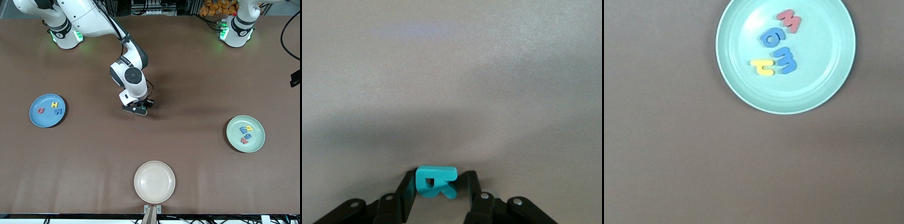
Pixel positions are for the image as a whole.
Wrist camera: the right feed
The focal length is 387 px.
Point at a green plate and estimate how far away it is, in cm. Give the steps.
Location: (738, 72)
Edges: (715, 44), (855, 44)
Span in the image = 855 - 715 = 140 px
Real span ≈ 20.1 cm
Depth = focal length * real span / span in the image = 387 * 20.1 / 140 = 55.6 cm
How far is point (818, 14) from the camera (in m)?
0.56
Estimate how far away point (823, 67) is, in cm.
57.3
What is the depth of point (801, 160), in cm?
61.3
